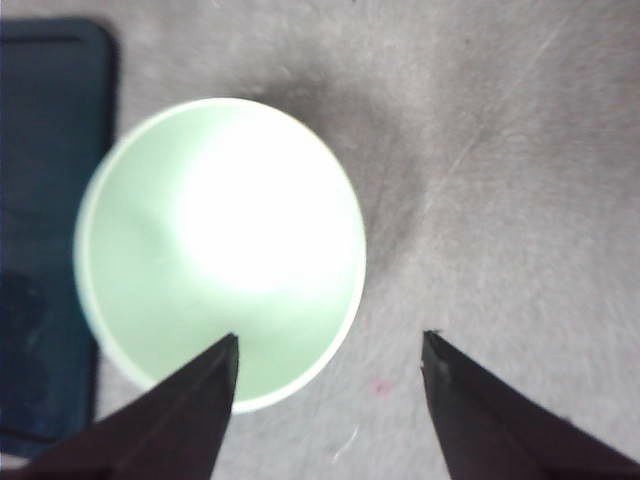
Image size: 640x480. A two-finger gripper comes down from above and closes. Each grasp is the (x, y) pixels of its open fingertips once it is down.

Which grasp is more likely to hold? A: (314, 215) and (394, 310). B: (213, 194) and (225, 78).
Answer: B

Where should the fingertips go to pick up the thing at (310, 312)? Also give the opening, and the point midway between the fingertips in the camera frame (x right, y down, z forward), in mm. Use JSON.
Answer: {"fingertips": [[229, 95], [234, 178]], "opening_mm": 42, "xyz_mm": [-49, -52, 230]}

